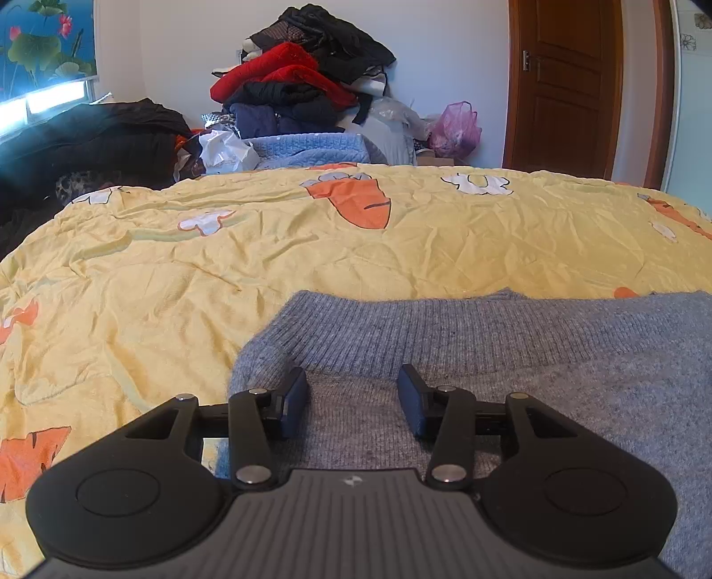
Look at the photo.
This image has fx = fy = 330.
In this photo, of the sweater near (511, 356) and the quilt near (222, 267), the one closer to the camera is the sweater.
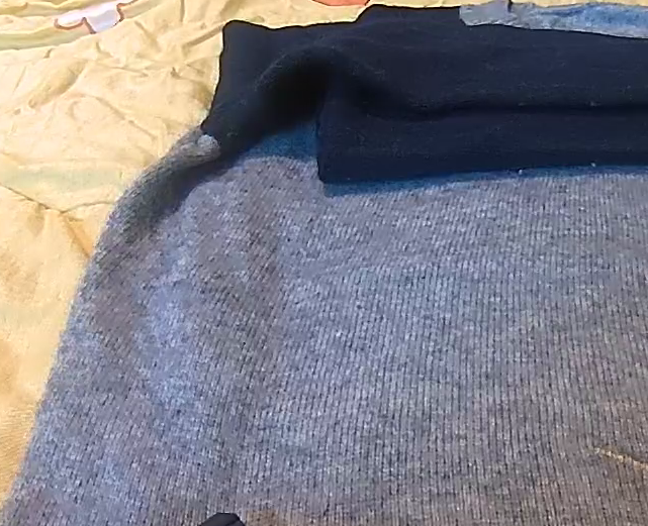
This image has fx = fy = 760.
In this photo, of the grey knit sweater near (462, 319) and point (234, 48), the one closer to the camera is the grey knit sweater near (462, 319).
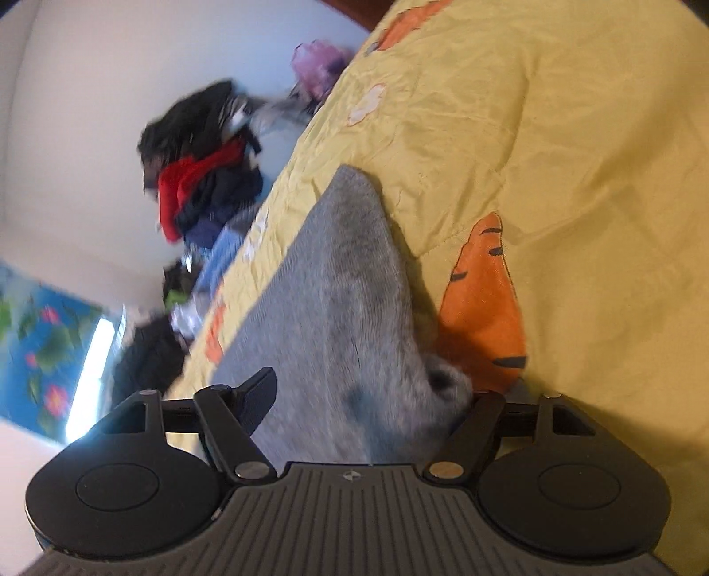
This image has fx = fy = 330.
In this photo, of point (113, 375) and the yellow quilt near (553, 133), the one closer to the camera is the yellow quilt near (553, 133).
